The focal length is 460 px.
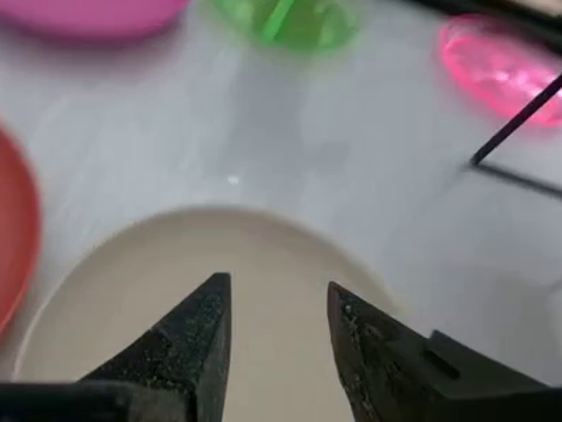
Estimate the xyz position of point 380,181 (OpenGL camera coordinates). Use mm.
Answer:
(72, 22, -347)

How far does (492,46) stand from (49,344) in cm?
52.4

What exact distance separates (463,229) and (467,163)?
2.87 inches

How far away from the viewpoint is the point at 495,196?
1.255 feet

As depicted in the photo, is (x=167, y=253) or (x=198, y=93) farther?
(x=198, y=93)

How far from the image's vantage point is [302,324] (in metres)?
0.260

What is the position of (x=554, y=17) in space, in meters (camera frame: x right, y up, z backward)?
(0.331, 0.236, -0.591)

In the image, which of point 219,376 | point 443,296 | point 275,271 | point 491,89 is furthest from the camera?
point 491,89

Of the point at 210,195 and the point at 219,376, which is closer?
the point at 219,376

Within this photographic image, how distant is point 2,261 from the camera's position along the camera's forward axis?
21.0 cm

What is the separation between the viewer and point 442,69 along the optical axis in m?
0.467

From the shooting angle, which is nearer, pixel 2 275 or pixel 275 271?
pixel 2 275

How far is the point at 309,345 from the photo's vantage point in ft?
0.837

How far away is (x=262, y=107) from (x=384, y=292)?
16.9 centimetres

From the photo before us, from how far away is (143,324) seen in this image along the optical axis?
0.742 ft

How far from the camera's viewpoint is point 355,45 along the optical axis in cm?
43.8

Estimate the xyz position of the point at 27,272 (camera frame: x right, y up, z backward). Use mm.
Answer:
(-116, -28, -195)

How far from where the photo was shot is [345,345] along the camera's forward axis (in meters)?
0.093

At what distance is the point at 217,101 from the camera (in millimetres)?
334

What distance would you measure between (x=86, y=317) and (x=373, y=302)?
153 mm

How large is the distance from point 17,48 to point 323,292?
264 millimetres

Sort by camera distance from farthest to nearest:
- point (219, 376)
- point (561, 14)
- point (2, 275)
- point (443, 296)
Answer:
point (561, 14) → point (443, 296) → point (2, 275) → point (219, 376)

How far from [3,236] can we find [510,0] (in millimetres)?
611
